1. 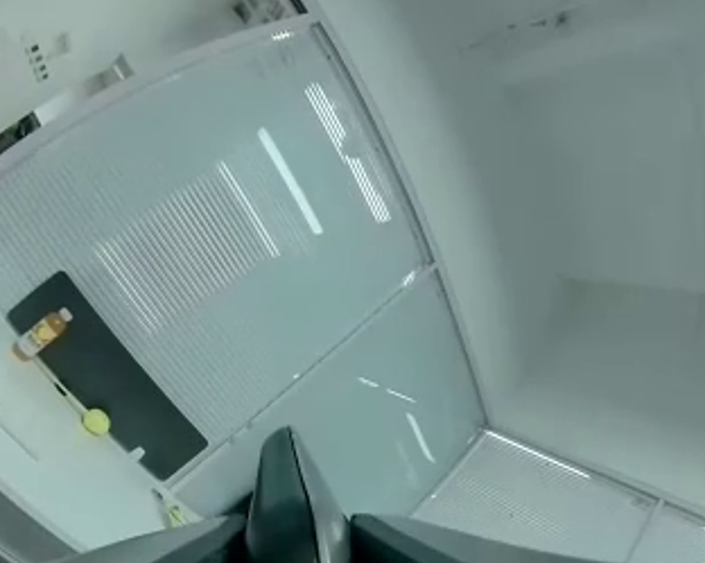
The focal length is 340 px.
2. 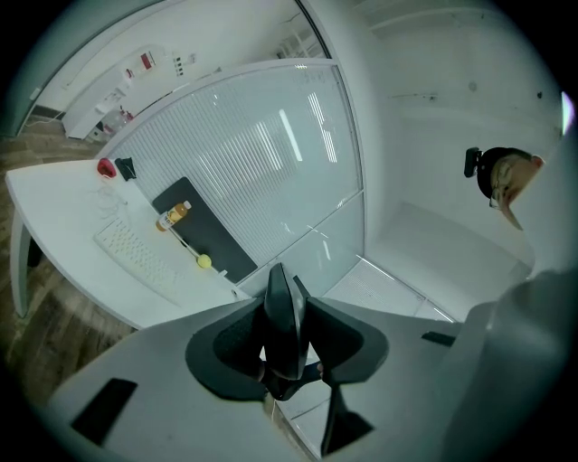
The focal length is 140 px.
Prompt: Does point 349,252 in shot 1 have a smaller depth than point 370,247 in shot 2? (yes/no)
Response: Yes

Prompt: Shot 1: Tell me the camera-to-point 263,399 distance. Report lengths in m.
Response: 1.12m

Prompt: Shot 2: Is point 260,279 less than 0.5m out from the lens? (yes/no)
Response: No

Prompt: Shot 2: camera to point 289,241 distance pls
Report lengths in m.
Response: 1.03m

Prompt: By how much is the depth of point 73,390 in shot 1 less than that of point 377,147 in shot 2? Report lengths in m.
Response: 0.29m

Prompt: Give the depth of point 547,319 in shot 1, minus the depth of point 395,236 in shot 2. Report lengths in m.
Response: 0.38m

